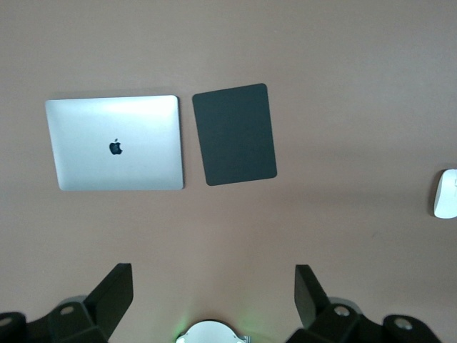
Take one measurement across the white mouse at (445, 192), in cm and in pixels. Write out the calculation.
Real size ≈ 10.8 cm
Edge pixels: (445, 171), (445, 218)
Size in the image = 218 − 171 = 47 px
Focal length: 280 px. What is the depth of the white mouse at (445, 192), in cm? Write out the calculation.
Distance = focal length × real size ÷ size in the image = 280 × 10.8 ÷ 47 = 64.3 cm
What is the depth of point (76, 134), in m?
0.631
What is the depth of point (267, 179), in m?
0.635
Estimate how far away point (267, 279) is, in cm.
69.3
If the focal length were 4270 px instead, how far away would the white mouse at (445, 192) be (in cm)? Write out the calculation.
Distance = focal length × real size ÷ size in the image = 4270 × 10.8 ÷ 47 = 981.2 cm
